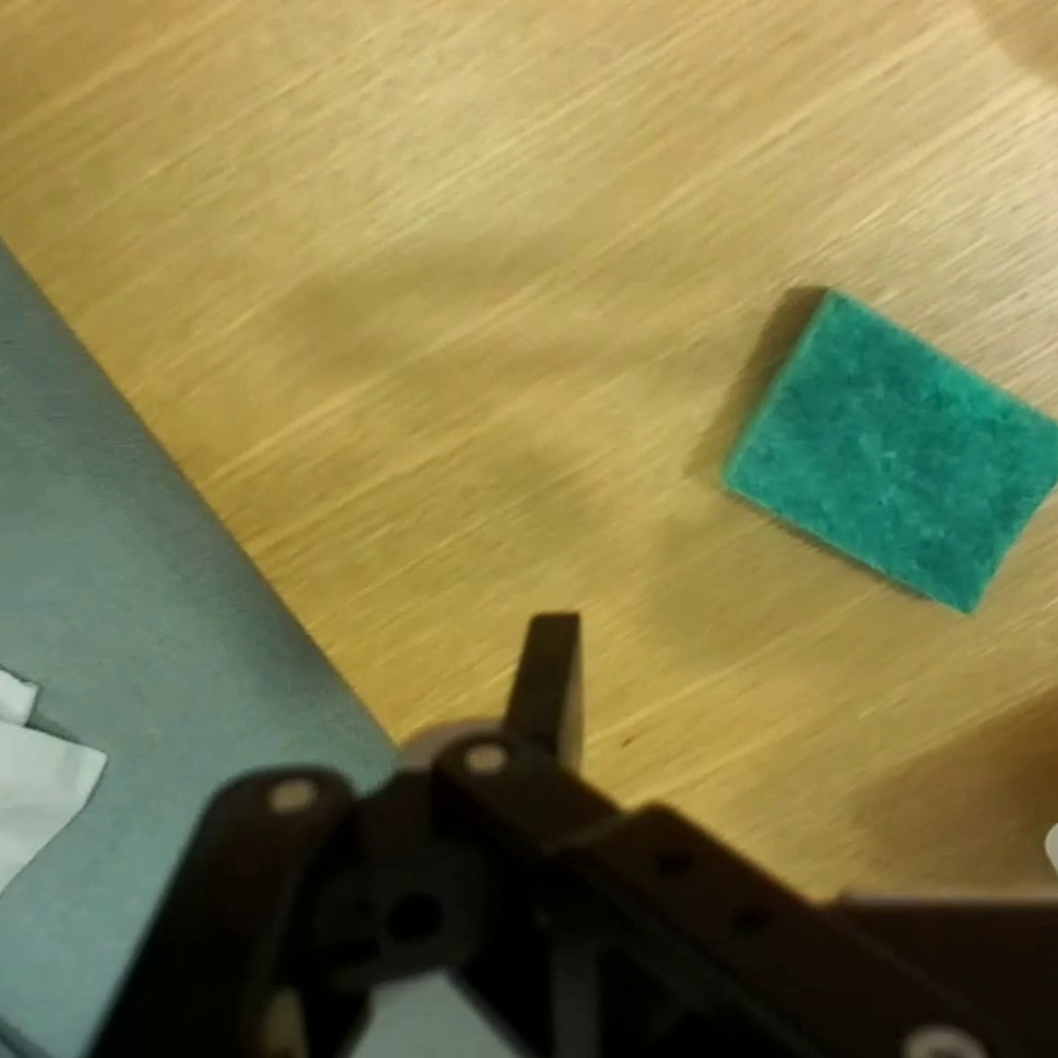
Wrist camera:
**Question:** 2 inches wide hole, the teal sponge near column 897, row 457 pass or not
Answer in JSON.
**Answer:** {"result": false}

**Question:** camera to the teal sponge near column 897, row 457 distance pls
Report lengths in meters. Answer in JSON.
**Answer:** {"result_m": 0.300}

